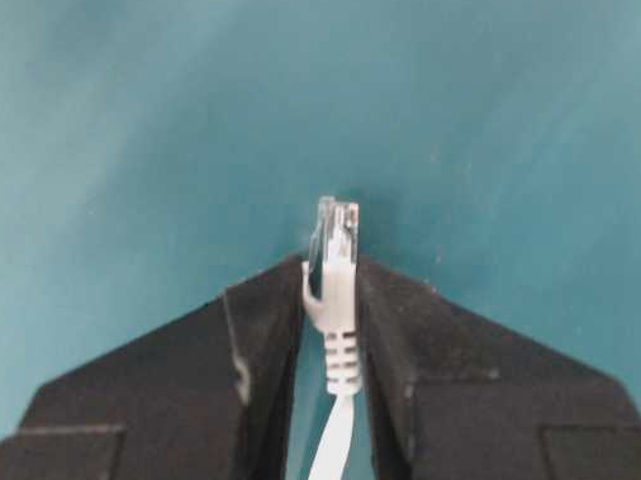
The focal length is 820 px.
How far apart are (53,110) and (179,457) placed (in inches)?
3.94

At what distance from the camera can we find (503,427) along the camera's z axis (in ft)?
0.255

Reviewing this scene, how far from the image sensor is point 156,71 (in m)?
0.158

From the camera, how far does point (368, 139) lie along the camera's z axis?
0.165 m

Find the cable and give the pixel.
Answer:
(336,360)

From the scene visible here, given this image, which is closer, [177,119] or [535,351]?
[535,351]

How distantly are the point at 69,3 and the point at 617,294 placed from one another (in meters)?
0.126

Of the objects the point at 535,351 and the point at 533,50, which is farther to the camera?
the point at 533,50

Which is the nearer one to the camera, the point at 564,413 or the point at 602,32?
the point at 564,413

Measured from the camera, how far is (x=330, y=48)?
0.163 m

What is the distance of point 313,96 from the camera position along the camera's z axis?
16.3cm

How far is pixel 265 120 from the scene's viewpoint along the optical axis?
16.1cm

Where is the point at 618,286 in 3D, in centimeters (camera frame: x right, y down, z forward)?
(6.4, 1.0, 17.6)

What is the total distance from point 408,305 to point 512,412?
0.034m

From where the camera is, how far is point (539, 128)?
0.560ft

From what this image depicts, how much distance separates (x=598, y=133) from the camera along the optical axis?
0.568 feet

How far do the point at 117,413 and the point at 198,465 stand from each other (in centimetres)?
1.1

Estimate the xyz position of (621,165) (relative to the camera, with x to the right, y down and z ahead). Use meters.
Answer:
(0.064, -0.016, 0.175)
